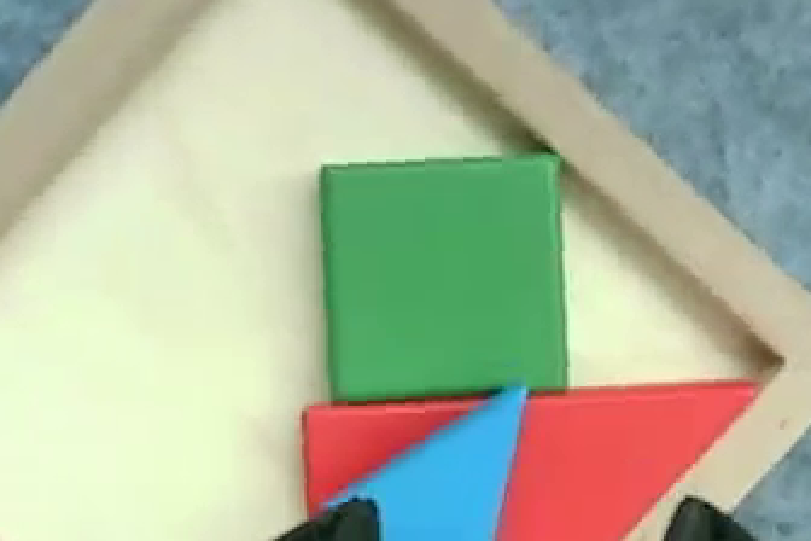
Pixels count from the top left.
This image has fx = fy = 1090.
### If the camera image is displayed rotated a half-turn, which side, left or right, would the red triangle at 599,450 be on relative to the light blue triangle at 438,496?
Left.

### Seen through the front of a slide of this image, which side holds the red triangle at 599,450, right or left?
Right.

### After rotating the image 180 degrees, would the green square be shown higher than the light blue triangle at 438,496?
No.

